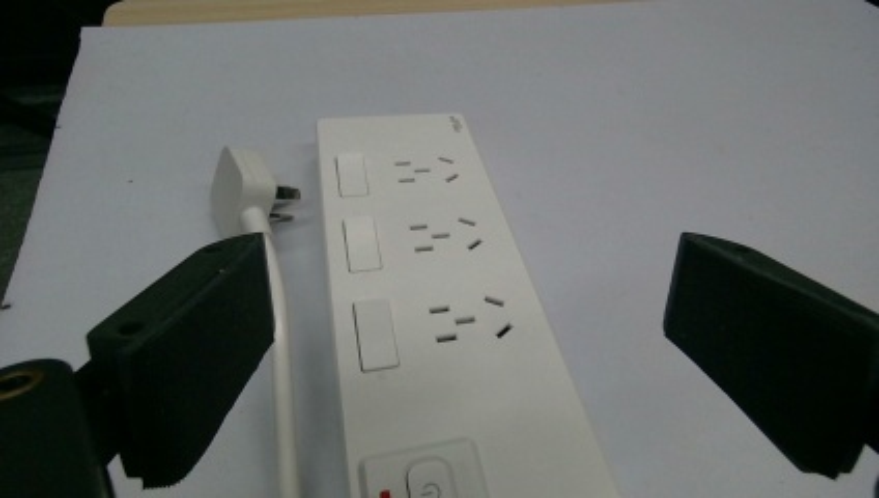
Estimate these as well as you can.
which direction does the white plug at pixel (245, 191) need to be dragged to reach the white power strip, right or left?
(A) left (B) right

(B)

From this view, does the white rocker switch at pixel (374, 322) appear narrower than 30 millimeters?
(A) Yes (B) No

(A)

Quick one: in the image, is the white rocker switch down or up from the white plug?
(A) up (B) down

(B)

If the robot picked up the white rocker switch, which way would it have to carry it in the image to reach the white power strip, down or up?
(A) down (B) up

(A)

